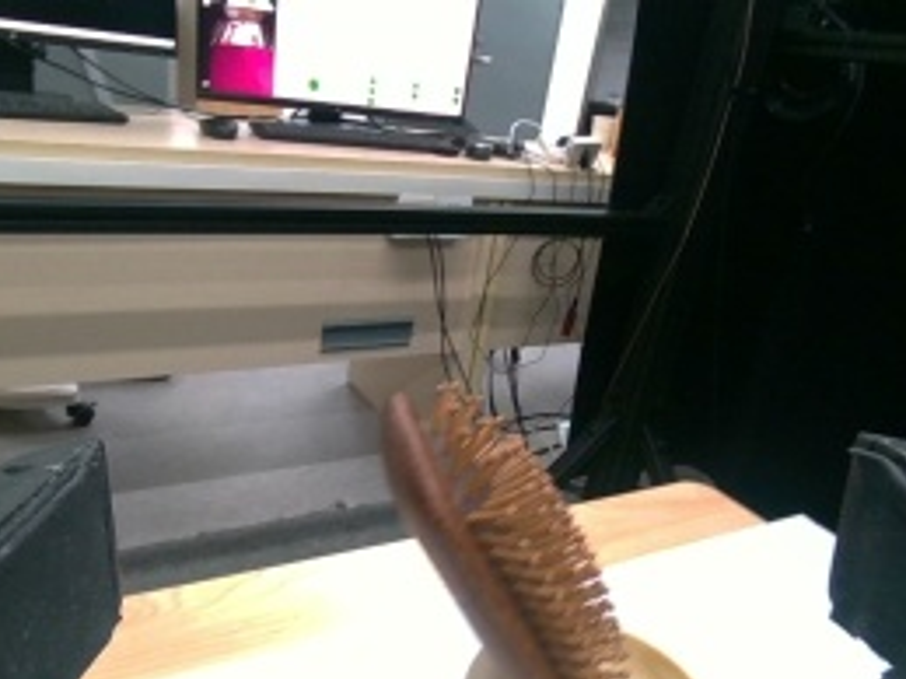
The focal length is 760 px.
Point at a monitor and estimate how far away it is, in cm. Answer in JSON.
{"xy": [327, 57], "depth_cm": 159.4}
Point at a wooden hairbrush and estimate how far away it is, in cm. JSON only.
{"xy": [480, 505], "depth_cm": 20.5}
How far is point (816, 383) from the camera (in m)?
1.417
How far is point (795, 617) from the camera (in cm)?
50.0
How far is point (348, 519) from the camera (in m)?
1.619
